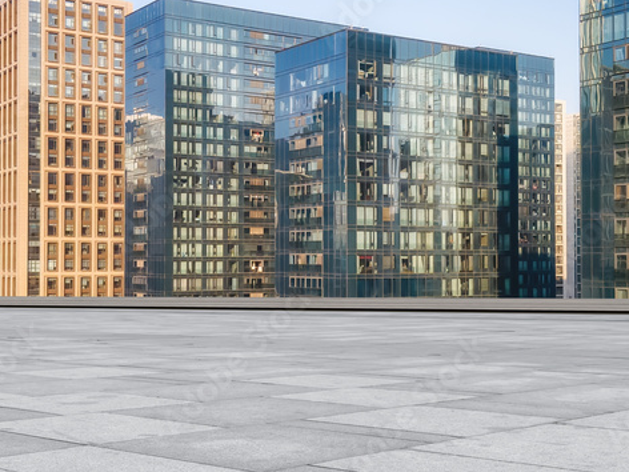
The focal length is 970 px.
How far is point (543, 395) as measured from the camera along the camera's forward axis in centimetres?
1182

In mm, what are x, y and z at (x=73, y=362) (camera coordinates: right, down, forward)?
(-4123, 2160, 16579)

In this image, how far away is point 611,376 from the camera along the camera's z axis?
1393cm

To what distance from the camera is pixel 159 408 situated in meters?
10.7

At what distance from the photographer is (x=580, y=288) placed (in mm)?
78201

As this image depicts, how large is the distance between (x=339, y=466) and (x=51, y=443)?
268cm

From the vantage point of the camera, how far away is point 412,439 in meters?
8.64

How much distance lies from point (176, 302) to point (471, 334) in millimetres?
23568

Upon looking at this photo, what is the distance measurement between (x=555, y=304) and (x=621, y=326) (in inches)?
451

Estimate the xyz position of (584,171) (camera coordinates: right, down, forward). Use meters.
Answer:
(20.54, -4.91, 74.16)

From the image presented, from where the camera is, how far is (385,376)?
1399cm

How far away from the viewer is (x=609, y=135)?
73431 mm

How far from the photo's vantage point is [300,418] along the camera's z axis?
995 cm

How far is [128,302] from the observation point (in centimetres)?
4569

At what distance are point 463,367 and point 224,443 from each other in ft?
25.0

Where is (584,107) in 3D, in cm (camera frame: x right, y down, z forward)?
(2085, -993, 7530)

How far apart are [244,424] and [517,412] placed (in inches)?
117
